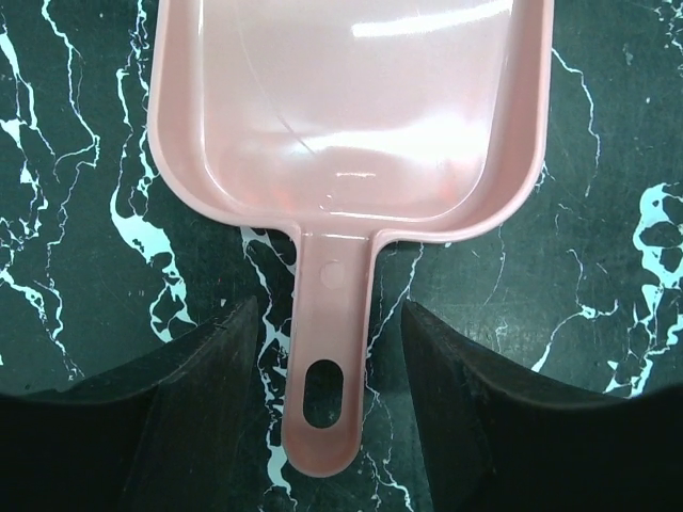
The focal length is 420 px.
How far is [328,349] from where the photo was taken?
0.470 feet

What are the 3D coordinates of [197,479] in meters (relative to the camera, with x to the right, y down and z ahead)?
(-0.028, 0.046, 0.086)

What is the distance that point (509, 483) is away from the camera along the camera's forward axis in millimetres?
65

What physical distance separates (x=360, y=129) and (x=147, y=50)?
94 mm

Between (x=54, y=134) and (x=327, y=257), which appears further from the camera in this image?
(x=54, y=134)

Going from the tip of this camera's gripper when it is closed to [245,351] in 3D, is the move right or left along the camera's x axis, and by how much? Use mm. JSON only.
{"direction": "left", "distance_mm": 26}

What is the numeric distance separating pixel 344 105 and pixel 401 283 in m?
0.076

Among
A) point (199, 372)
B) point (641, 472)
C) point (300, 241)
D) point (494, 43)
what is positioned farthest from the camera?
point (494, 43)

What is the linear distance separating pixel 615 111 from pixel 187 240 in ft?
0.605

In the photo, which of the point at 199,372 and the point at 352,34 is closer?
the point at 199,372

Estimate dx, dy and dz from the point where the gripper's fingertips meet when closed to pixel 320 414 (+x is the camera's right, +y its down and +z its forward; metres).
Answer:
(-0.004, 0.048, 0.030)

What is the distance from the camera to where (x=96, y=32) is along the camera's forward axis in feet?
0.558

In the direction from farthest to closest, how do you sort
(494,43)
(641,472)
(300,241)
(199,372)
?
(494,43) > (300,241) > (199,372) > (641,472)

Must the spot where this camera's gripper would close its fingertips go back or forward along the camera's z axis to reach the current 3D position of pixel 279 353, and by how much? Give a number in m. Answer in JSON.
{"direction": "forward", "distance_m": 0.030}

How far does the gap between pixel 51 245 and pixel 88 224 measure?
19 millimetres

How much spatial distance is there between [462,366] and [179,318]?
5.15 inches

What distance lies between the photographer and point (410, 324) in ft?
0.429

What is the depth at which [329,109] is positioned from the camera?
168mm

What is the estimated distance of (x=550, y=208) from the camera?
172mm

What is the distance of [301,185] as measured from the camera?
0.558 feet

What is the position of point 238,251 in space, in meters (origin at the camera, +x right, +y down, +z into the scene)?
(-0.040, -0.003, 0.176)

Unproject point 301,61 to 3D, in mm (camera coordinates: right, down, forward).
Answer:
(-13, -79, 167)

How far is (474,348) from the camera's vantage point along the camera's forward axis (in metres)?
0.099

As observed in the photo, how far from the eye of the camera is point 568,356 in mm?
177

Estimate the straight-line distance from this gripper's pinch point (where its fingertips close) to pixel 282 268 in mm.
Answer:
36

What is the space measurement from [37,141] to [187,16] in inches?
3.25
